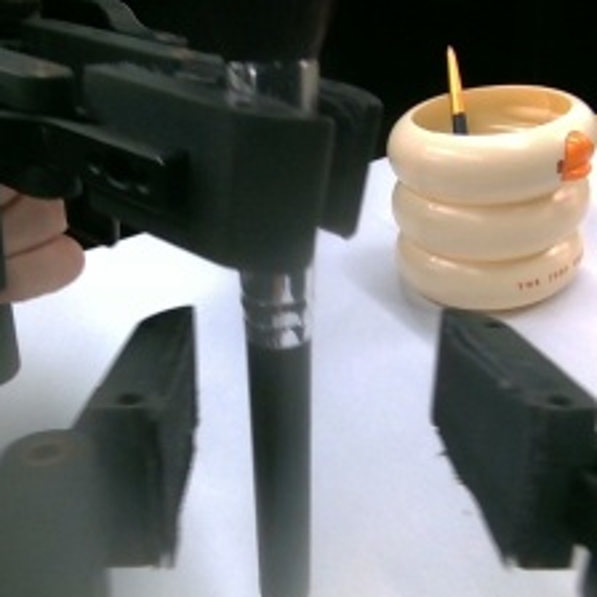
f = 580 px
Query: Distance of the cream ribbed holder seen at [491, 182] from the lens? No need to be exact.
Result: Looks like 27 cm.
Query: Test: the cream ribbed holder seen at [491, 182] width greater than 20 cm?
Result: No.
